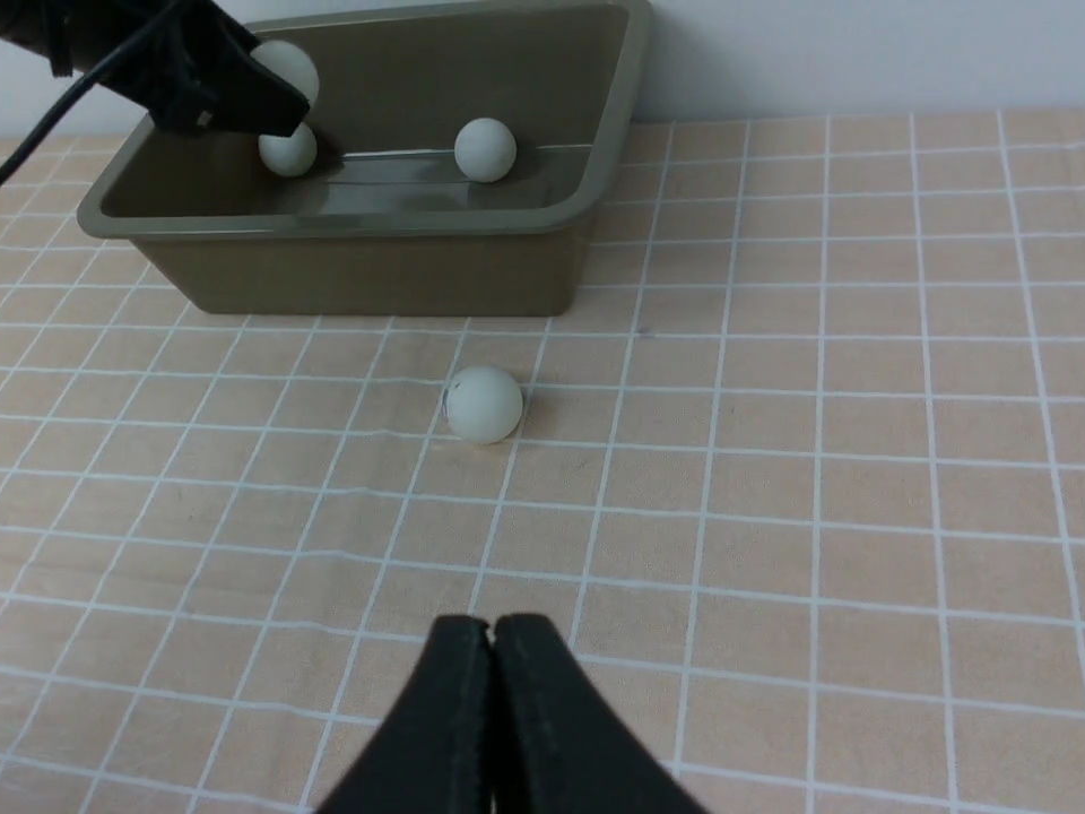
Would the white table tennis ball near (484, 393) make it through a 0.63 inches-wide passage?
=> no
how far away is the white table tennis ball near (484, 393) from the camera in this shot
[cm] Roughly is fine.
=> ~50 centimetres
